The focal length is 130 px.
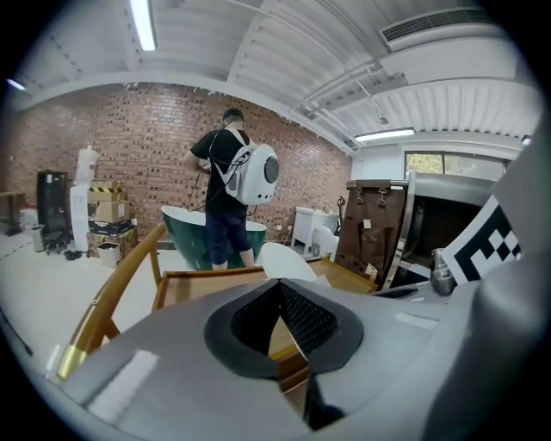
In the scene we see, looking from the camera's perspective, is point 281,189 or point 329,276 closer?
point 329,276

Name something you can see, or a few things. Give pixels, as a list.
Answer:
- slipper [284, 261]

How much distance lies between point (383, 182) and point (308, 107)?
2290 millimetres

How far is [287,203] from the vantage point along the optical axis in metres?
2.421

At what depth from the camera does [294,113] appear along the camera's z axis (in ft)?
6.638

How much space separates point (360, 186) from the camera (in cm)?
50.0

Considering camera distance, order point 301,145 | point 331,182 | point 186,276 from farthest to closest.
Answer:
1. point 331,182
2. point 301,145
3. point 186,276

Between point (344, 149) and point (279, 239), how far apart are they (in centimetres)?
280.5

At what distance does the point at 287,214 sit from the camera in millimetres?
2483

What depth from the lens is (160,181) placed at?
4.515ft

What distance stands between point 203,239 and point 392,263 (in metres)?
1.342

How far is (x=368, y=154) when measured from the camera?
9.272 ft

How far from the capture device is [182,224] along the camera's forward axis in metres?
1.025

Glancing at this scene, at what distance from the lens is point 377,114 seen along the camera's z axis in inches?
59.49

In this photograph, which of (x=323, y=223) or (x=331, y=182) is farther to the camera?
(x=331, y=182)

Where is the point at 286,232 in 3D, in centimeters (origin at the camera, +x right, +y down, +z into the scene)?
(20.5, 28.6, 254.0)

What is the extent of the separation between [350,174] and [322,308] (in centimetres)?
399.3

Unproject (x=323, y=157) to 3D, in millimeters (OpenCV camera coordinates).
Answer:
(1050, -1361, 2629)
